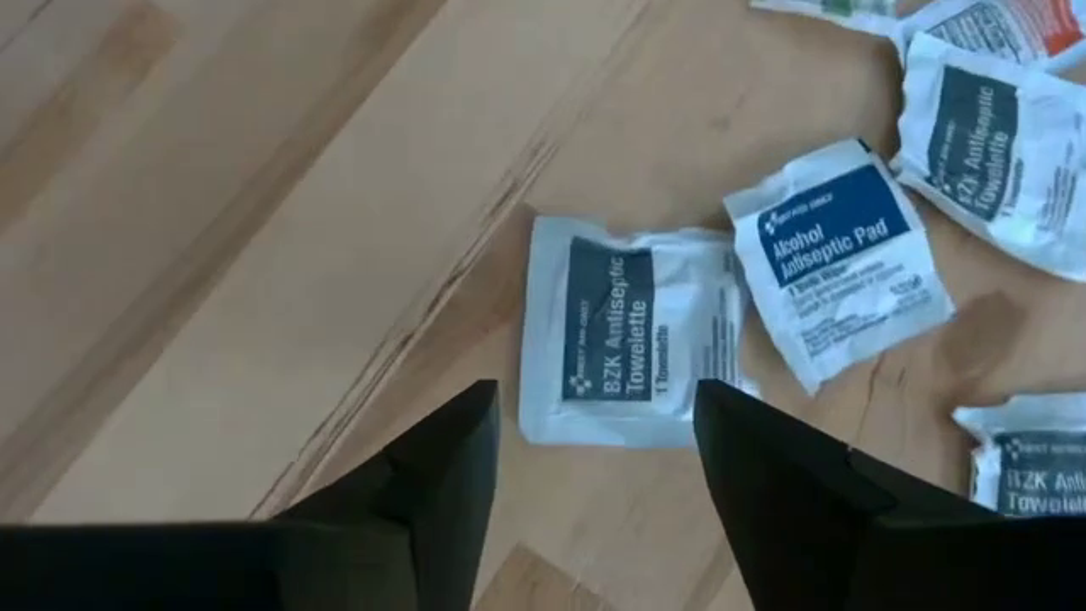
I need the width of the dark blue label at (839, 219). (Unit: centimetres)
That'd be about 1.8 cm.
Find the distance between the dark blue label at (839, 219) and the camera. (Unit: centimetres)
The dark blue label at (839, 219) sits about 13.1 cm away.
